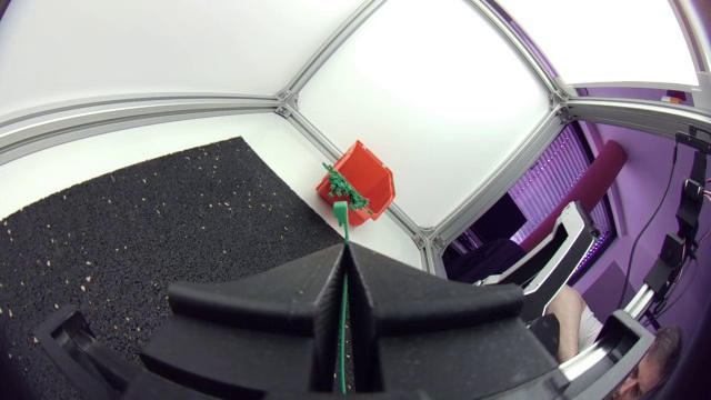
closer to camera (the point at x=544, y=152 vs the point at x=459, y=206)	The point at x=459, y=206.
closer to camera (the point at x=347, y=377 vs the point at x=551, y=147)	The point at x=347, y=377.
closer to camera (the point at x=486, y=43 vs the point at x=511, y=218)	The point at x=486, y=43.
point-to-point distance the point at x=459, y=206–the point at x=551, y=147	92.8 inches.
